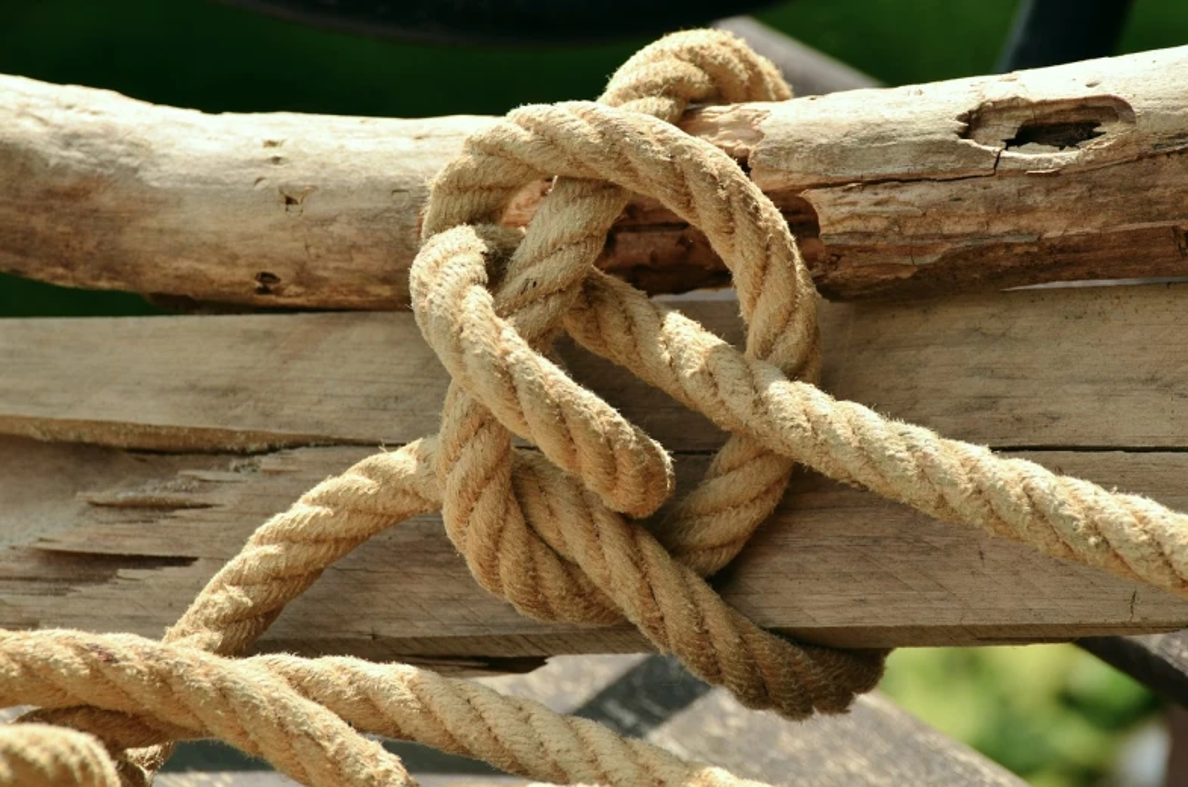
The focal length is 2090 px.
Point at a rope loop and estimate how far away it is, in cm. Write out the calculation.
Position in the image: (574, 426)
Edges: (574, 105), (665, 650)
Span in pixels = sqrt((665 - 574)^2 + (650 - 105)^2) = 553 px
Real span: about 20.0 cm
Distance = focal length * real span / span in pixels = 2090 * 20.0 / 553 = 75.6 cm
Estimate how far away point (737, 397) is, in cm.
74.7
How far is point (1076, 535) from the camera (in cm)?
71.3
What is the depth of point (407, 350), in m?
0.814
